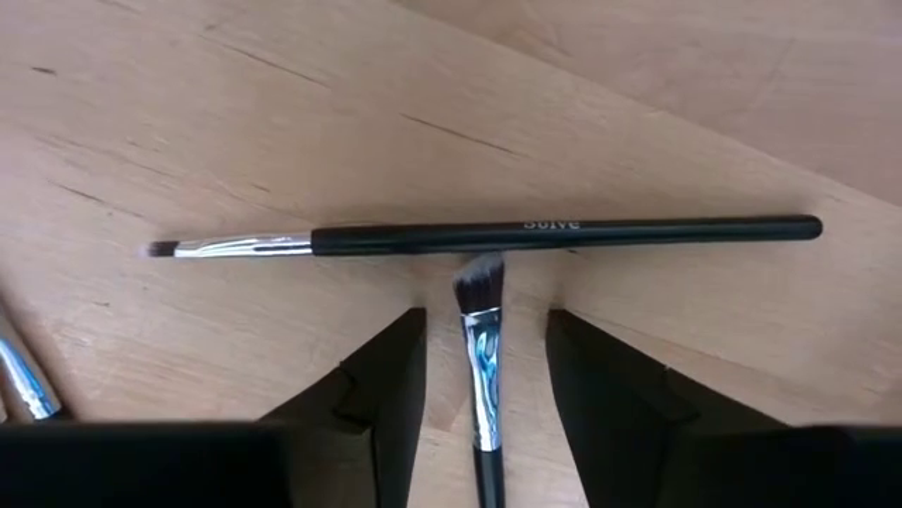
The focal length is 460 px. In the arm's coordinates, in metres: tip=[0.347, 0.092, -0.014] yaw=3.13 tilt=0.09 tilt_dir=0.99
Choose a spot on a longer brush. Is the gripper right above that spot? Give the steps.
Longer brush: pixel (420, 239)
Where the gripper would land: (493, 328)
Gap right in the image ≈ -0.016 m
Gap up in the image ≈ 0.024 m
Image right, in the arm's axes = (cos(yaw), sin(yaw)) = (cos(3.13), sin(3.13)) = (-1.000, 0.012)
Image up, in the arm's axes = (-sin(yaw), cos(yaw)) = (-0.012, -1.000)
Move = gap right × image right + gap up × image up = -0.016 × (-1.000, 0.012) + 0.024 × (-0.012, -1.000) = (0.016, -0.024) m
Target = tip + move = (0.347, 0.092) + (0.016, -0.024) = (0.363, 0.068) m
Distance to move = √(0.016² + (-0.024)²) = 0.029 m
Lined up (within 0.02 m)? 0.029 ≥ 0.02, so no
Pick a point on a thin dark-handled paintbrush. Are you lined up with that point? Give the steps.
Thin dark-handled paintbrush: pixel (481, 277)
Where the gripper would land: (493, 328)
Gap right in the image ≈ -0.003 m
Gap up in the image ≈ 0.014 m
Image right, in the arm's axes = (cos(yaw), sin(yaw)) = (cos(3.13), sin(3.13)) = (-1.000, 0.012)
Image up, in the arm's axes = (-sin(yaw), cos(yaw)) = (-0.012, -1.000)
Move = gap right × image right + gap up × image up = -0.003 × (-1.000, 0.012) + 0.014 × (-0.012, -1.000) = (0.003, -0.014) m
Target = tip + move = (0.347, 0.092) + (0.003, -0.014) = (0.350, 0.078) m
Distance to move = √(0.003² + (-0.014)²) = 0.014 m
Lined up (within 0.02 m)? 0.014 < 0.02, so yes
